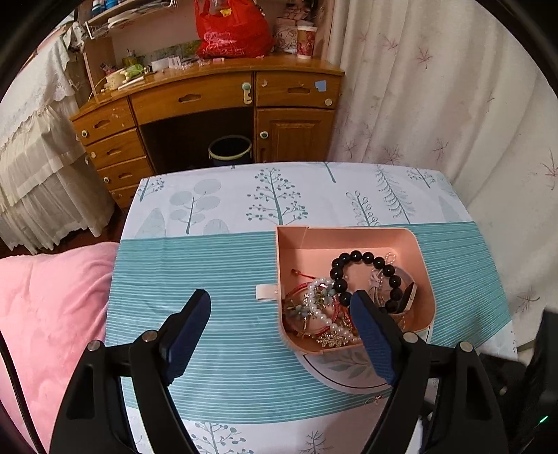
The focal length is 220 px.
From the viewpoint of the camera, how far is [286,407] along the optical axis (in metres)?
0.166

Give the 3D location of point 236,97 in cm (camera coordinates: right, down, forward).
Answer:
(-15.3, -51.7, 66.6)

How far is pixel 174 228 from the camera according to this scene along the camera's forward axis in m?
0.275

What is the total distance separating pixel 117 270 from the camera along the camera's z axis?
23.3cm

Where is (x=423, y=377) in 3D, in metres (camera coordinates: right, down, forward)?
(0.049, 0.047, 0.048)

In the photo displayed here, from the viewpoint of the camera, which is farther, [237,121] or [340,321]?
[237,121]

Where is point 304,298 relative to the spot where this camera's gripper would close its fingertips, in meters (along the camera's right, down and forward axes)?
(0.028, 0.029, 0.085)

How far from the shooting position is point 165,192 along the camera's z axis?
12.22 inches

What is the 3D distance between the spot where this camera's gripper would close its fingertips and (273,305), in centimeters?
10.4

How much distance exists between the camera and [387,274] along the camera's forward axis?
22.0 cm

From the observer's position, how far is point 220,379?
179 millimetres

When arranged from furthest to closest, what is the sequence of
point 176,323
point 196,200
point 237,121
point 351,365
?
point 237,121 → point 196,200 → point 351,365 → point 176,323

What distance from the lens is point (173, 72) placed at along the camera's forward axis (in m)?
0.573

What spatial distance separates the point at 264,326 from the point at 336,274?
0.304 ft

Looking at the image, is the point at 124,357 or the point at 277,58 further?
the point at 277,58

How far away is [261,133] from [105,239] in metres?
1.023

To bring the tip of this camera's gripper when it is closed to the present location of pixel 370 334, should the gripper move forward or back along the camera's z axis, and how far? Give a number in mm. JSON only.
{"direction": "back", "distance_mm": 48}

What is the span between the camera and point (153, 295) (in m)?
0.221

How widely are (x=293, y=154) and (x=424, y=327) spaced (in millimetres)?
908

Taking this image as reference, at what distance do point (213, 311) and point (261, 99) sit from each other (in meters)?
0.762

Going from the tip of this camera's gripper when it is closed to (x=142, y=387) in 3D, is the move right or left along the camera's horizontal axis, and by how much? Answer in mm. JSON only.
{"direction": "left", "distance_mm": 42}

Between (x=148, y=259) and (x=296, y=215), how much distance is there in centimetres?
21.1

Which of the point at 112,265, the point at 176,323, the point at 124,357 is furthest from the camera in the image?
the point at 112,265

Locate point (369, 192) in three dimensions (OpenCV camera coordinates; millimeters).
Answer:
(152, -74, 329)

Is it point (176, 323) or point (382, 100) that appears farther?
point (382, 100)

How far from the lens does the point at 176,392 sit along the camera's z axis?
6.48 inches

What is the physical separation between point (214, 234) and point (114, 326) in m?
0.184
